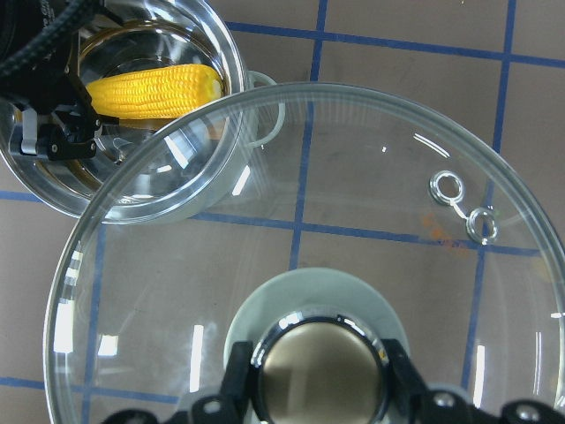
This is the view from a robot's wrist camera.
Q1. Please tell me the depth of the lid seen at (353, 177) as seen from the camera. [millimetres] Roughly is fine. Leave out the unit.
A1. 478

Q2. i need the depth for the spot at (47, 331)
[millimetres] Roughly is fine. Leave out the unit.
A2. 192

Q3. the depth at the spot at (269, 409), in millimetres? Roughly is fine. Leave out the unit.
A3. 128

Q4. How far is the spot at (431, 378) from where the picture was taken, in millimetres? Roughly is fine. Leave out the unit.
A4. 507

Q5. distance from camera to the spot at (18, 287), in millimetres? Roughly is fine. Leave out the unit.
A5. 510

